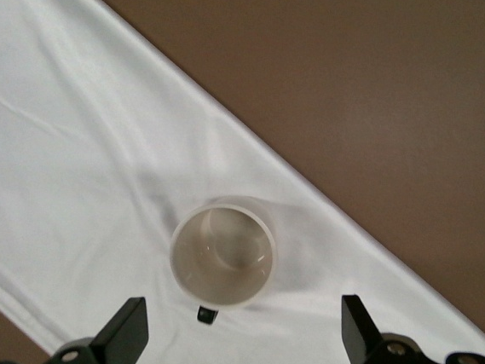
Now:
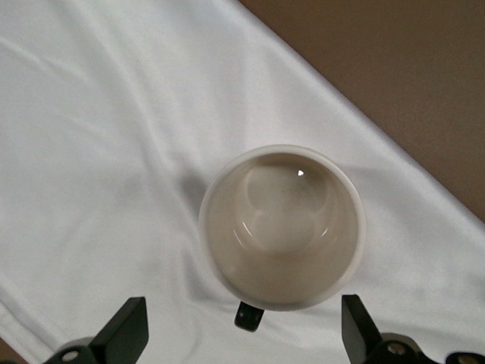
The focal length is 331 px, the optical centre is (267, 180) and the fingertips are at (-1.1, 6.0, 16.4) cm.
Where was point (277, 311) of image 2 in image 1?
[226, 310]
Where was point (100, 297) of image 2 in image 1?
[102, 302]
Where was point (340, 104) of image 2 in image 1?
[275, 160]
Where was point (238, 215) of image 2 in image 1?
[202, 241]
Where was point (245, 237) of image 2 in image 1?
[208, 257]
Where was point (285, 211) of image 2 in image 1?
[237, 238]
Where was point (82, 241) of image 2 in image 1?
[87, 261]
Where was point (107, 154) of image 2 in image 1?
[105, 196]
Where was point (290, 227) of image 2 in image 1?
[241, 249]
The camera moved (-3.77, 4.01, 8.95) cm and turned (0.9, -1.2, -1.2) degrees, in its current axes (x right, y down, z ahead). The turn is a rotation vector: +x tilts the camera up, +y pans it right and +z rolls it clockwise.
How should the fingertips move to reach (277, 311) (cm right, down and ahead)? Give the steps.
In image 1: (226, 310)
Lens distortion: small
With the camera's turn undone = (226, 310) rotated by (-0.9, 1.2, 1.2) degrees = (230, 315)
Disparity in x = 230 - 277 = -47 px
Pixels from centre = 230 - 267 = -37 px
Depth = (focal length * move right - pixels from centre * move ahead) / disparity = (331 * (-3.77) - (-37) * 8.95) / (-47) = (-1247.87 - (-331.15)) / (-47) = -916.72 / (-47) = 19.5 cm
Right of the camera = (x - centre x) * depth / focal length = (277 - 267) * 19.5 / 331 = 0.6 cm
Down from the camera = (y - centre y) * depth / focal length = (311 - 180) * 19.5 / 331 = 7.7 cm
From the fingertips = (right, down, depth) - fingertips = (0.6, 7.7, 19.5) - (-1.1, 6.0, 16.4) = (1.7, 1.7, 3.1) cm
Between the fingers? no
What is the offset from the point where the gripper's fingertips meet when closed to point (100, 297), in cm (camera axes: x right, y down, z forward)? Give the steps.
In image 1: (102, 302)
Lens distortion: small
With the camera's turn undone = (102, 302) rotated by (-0.9, 1.2, 1.2) degrees = (107, 303)
Disparity in x = 107 - 100 = 7 px, too small to triangulate
Estimated depth ~ 26.8 cm
Right of the camera ~ -13.7 cm
Down from the camera ~ 9.6 cm
From the fingertips = (right, down, depth) - fingertips = (-13.7, 9.6, 26.8) - (-1.1, 6.0, 16.4) = (-12.6, 3.6, 10.4) cm
Between the fingers? no
